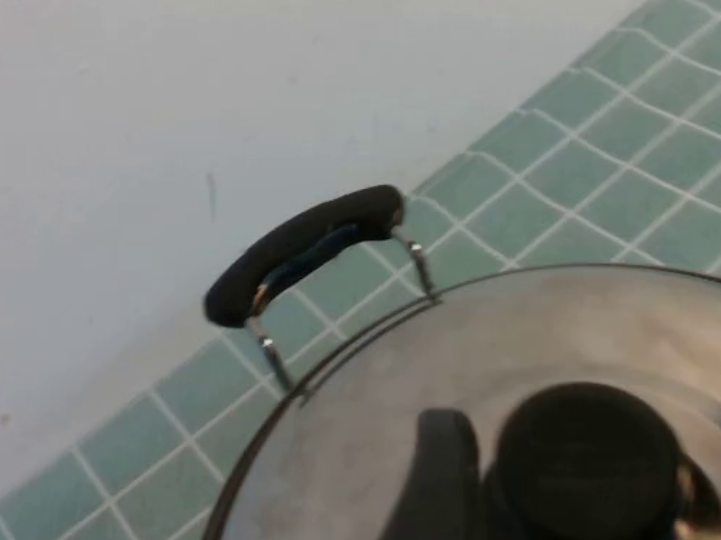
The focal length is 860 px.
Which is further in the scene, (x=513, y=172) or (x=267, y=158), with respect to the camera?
(x=513, y=172)

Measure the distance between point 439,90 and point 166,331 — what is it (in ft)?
0.68

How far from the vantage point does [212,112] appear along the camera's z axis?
41.5cm

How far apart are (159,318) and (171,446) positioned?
0.265 feet

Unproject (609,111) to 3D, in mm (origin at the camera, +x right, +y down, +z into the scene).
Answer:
(171, -109, 596)

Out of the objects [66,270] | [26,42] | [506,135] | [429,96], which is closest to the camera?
[26,42]

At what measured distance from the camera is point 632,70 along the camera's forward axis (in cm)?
61.6

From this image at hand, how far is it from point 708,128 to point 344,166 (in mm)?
245

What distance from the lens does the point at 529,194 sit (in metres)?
0.56

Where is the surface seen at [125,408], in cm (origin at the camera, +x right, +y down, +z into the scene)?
(-13.3, 7.9, 49.3)

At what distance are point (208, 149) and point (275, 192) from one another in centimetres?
5.3

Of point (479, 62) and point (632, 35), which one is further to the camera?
point (632, 35)

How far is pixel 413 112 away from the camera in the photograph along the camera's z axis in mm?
499

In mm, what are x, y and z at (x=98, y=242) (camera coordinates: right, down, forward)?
(-125, -13, 414)

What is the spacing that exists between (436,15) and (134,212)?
0.639ft

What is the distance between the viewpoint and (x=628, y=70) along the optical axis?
0.62 metres

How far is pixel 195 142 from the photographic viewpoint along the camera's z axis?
41.8 centimetres

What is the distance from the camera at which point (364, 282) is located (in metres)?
0.54

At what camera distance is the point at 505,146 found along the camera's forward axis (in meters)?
0.60

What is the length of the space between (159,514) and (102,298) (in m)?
0.12

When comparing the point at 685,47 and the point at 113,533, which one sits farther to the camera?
the point at 685,47

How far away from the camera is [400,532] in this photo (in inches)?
3.14

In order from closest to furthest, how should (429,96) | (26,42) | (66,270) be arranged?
(26,42) → (66,270) → (429,96)
